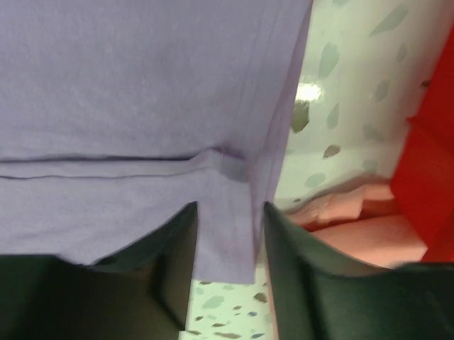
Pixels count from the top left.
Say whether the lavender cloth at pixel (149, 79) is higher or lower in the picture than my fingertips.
Higher
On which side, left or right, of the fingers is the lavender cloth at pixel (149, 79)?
Left
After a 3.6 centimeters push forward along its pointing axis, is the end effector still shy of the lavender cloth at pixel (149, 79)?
Yes
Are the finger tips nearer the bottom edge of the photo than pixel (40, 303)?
No
